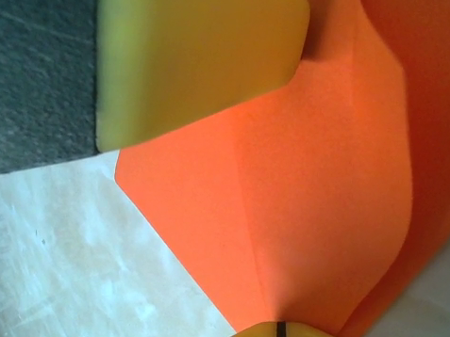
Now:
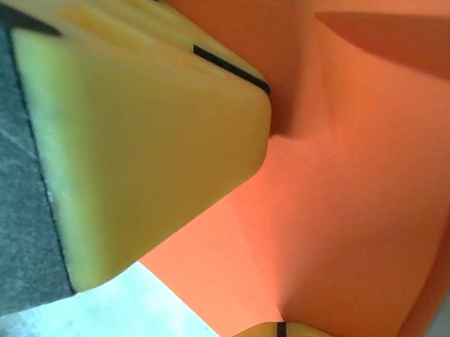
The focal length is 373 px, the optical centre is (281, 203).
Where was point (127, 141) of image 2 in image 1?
out of view
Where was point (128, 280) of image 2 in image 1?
[118, 213]
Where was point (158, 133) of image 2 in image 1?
out of view
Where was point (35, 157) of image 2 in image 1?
out of view
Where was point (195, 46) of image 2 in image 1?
out of view
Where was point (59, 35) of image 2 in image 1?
out of view
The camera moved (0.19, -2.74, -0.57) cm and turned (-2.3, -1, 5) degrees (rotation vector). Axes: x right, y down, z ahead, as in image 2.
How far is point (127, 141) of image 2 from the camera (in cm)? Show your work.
Match in image 1: out of view, so can't triangulate
Estimated depth ≈ 4.4 cm
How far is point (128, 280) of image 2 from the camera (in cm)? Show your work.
Match in image 1: (118, 213)
Lens distortion: small
Corrected for the turn = (118, 213) rotated by (2.3, 1, -5) degrees = (127, 212)
Shift in y = 212 − 280 = -68 px
Pixels from centre = 212 − 203 = 9 px
Depth = (focal length × move down − pixels from centre × move ahead) / shift = (373 × (-2.74) − 9 × (-0.57)) / (-68) = (-1022.02 − (-5.13)) / (-68) = -1016.89 / (-68) = 15.0 cm
